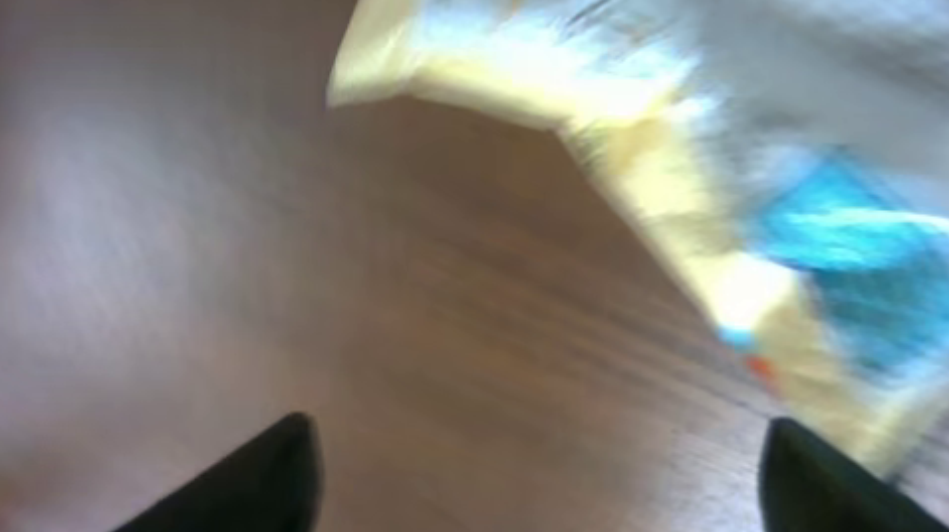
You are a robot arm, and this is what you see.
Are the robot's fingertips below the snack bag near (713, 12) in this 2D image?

Yes.

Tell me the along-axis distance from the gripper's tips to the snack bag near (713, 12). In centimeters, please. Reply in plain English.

To be level with the snack bag near (713, 12), the gripper must still advance 14.1 centimeters.

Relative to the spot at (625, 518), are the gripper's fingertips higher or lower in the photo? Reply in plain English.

In the photo, the gripper's fingertips appear higher than the spot at (625, 518).

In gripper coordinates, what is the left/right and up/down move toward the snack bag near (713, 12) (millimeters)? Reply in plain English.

The alignment correction needed for the snack bag near (713, 12) in the gripper's frame is 55 millimeters to the right and 44 millimeters up.

